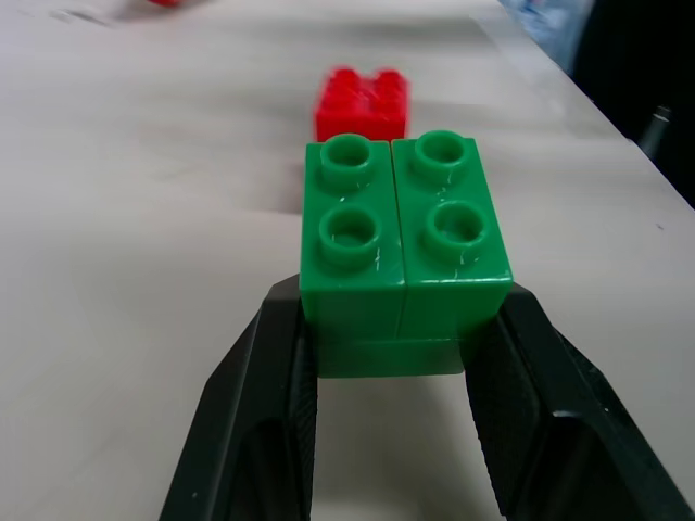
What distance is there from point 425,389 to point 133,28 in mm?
310

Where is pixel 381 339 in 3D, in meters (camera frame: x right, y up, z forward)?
(0.006, -0.014, 0.079)

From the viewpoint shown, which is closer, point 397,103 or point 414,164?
point 414,164

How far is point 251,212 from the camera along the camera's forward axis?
15.4 cm

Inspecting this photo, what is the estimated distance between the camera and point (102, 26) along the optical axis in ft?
0.931

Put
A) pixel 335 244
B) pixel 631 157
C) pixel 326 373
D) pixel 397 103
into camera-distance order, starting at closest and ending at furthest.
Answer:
pixel 335 244
pixel 326 373
pixel 397 103
pixel 631 157

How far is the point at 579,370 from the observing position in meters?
0.063

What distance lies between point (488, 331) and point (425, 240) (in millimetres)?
21

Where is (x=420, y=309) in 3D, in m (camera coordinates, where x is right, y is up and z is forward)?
(0.012, -0.008, 0.073)

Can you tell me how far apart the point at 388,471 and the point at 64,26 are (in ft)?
1.136

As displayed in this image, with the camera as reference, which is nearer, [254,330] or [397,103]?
[254,330]

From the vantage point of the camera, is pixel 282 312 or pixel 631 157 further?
pixel 631 157

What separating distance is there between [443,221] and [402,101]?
9.0 cm

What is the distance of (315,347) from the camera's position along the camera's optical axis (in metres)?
0.081

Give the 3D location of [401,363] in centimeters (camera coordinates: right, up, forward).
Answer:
(1.0, -2.0, 8.5)

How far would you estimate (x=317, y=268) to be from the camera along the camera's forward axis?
0.231ft

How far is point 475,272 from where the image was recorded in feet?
0.224

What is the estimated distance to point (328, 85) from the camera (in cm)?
15.7

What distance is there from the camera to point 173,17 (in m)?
0.296

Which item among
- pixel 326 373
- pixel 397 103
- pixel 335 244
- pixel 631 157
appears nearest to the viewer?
pixel 335 244

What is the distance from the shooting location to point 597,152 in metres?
0.192

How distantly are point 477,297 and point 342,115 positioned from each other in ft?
0.319
